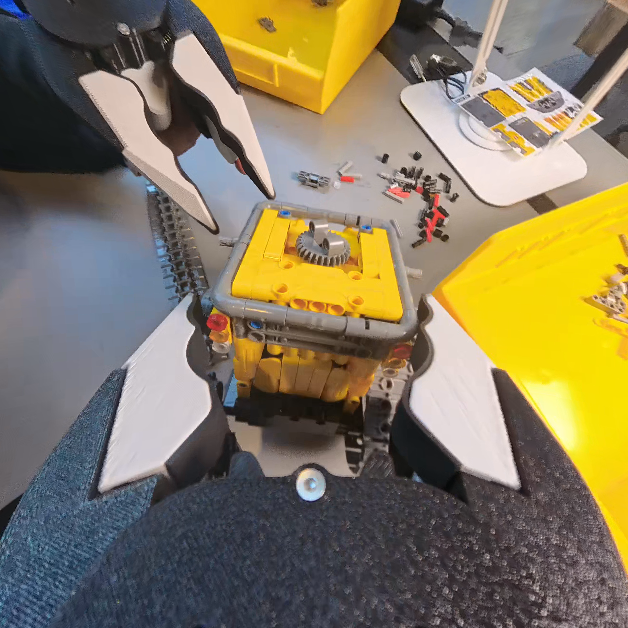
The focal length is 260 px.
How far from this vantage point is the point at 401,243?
0.29 meters

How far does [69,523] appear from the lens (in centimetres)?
4.9

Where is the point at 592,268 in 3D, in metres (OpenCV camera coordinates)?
(0.297, -0.049, 0.281)

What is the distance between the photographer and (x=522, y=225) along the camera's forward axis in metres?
0.17

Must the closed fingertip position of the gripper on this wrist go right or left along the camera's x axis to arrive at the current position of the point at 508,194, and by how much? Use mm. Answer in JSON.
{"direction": "right", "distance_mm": 231}

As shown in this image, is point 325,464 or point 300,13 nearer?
point 325,464

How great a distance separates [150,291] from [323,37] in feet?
1.53

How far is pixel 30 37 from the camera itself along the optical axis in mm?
139

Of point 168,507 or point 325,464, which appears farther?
point 325,464

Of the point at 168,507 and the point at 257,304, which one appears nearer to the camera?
the point at 168,507

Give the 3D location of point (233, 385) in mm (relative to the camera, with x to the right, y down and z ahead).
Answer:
(-52, 46, 170)

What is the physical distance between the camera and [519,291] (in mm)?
268

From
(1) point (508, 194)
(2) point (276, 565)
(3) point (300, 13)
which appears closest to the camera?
(2) point (276, 565)

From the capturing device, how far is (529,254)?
0.22 m

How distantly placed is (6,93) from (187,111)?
194 mm

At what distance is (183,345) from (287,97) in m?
0.39

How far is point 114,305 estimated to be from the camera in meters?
0.25

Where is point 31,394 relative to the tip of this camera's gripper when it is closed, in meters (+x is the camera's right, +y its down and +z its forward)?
(-0.234, 0.081, 0.065)

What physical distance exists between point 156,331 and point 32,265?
27.5 cm

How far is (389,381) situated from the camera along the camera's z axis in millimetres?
166

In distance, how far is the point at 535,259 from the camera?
0.24 metres

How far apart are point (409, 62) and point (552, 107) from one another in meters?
0.21

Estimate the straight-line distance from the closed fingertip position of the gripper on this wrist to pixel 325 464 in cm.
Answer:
14.6

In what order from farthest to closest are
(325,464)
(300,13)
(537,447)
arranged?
(300,13) → (325,464) → (537,447)

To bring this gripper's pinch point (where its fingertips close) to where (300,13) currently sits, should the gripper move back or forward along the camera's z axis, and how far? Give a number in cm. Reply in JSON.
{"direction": "forward", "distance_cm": 27.4}

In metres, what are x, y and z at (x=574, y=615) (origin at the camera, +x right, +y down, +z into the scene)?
(0.039, 0.046, 0.040)

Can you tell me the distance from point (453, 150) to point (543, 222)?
215 mm
